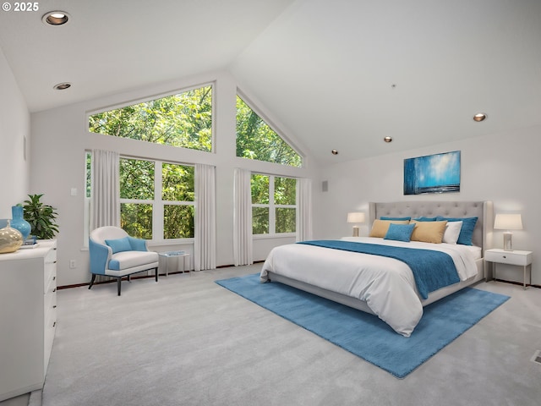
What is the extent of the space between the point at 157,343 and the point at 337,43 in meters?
4.13

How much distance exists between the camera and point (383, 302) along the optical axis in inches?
102

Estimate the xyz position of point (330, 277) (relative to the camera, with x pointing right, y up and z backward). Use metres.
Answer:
(0.66, -0.81, -3.18)

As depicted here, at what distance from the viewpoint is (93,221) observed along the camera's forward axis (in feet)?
13.7

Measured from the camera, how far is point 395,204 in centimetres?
559

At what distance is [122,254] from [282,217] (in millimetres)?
3625

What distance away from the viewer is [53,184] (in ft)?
13.0

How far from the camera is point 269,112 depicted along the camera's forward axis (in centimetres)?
623

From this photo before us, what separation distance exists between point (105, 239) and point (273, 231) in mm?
3439

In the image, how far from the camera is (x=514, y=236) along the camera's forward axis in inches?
169

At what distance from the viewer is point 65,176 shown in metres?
4.05

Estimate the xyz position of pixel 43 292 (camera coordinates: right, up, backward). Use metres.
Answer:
(-1.42, -0.56, -1.81)

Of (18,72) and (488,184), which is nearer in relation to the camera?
(18,72)

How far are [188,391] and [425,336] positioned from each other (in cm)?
194

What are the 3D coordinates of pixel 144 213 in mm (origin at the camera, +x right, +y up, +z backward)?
(-2100, -176, -4805)

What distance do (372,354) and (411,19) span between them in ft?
11.6

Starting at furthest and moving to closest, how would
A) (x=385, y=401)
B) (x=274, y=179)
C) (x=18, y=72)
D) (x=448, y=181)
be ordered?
(x=274, y=179)
(x=448, y=181)
(x=18, y=72)
(x=385, y=401)

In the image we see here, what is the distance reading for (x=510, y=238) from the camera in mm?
4160

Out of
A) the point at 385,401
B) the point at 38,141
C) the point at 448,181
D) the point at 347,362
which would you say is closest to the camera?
the point at 385,401

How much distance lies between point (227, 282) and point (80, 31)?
3.34 meters

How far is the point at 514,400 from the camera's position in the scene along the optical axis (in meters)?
1.64

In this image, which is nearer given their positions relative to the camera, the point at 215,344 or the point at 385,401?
the point at 385,401

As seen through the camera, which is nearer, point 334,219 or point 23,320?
point 23,320
